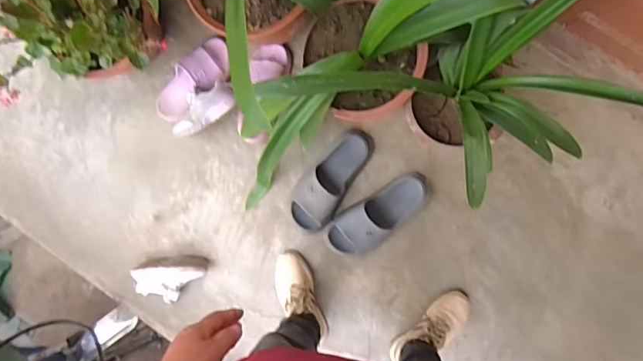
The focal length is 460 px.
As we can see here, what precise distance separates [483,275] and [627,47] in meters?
0.598

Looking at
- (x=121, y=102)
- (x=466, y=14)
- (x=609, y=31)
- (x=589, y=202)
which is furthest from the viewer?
(x=121, y=102)

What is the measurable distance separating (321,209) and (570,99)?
0.642m

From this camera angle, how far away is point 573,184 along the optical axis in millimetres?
1066

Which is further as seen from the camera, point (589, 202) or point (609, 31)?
point (589, 202)

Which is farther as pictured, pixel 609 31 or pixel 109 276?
pixel 109 276

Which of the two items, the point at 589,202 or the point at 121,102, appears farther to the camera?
the point at 121,102

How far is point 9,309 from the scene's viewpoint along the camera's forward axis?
6.813 feet

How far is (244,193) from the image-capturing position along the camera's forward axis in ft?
3.827

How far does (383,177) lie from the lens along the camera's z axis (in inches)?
45.16

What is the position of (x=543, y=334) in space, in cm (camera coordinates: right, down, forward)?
(53.7, 37.2, 109.3)

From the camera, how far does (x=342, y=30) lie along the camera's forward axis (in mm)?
983

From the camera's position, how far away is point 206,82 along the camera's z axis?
3.630 feet

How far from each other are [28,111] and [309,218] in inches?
31.09

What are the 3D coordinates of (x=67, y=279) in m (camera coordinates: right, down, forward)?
(-1.129, 0.439, 2.068)

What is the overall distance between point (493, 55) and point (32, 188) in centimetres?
115.4

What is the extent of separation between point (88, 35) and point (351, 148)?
60.2cm

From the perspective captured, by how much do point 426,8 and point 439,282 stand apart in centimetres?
66.2

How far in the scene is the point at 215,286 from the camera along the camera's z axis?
1.184 metres

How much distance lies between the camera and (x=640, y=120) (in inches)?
41.22

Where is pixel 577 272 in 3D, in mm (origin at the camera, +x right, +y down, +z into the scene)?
(611, 221, 1080)

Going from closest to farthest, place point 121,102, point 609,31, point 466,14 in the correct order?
1. point 466,14
2. point 609,31
3. point 121,102

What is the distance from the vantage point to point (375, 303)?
114.2cm
